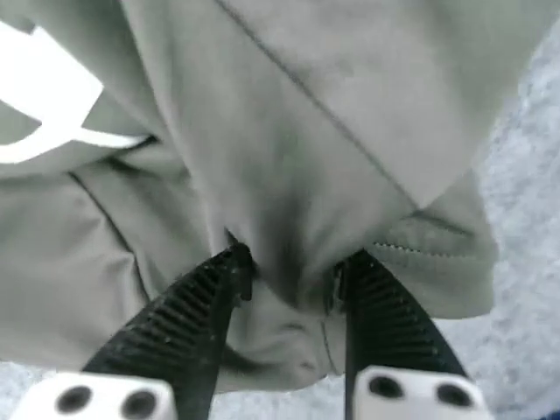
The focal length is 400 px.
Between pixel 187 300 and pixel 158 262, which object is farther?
pixel 158 262

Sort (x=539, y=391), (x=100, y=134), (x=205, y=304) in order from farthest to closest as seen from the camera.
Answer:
(x=539, y=391)
(x=100, y=134)
(x=205, y=304)

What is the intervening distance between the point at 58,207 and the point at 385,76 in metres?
0.111

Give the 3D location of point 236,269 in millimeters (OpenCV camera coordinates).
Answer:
(-11, 20, 120)

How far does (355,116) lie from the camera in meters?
0.114

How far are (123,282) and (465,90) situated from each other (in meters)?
0.124

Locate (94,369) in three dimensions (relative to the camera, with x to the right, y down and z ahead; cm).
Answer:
(-3.6, 3.3, 8.0)

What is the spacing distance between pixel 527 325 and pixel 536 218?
0.158ft

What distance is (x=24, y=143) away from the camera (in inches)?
4.93

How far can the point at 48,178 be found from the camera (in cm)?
13.2

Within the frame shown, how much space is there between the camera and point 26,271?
14.0 cm

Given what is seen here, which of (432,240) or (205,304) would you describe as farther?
(432,240)

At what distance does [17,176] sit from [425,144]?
0.128 m

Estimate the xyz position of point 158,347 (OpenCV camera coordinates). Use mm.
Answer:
(-25, 32, 88)

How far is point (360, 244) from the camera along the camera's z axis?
0.126 metres

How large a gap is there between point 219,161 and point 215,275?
0.111ft

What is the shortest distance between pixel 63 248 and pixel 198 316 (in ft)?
0.221

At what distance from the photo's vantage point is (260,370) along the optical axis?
15.2cm

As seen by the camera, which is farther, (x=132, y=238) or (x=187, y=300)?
(x=132, y=238)

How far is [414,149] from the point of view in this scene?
0.115m

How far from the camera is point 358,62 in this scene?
10.9 centimetres

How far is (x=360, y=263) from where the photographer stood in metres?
0.122

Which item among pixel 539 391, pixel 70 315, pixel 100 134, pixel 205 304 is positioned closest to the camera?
pixel 205 304
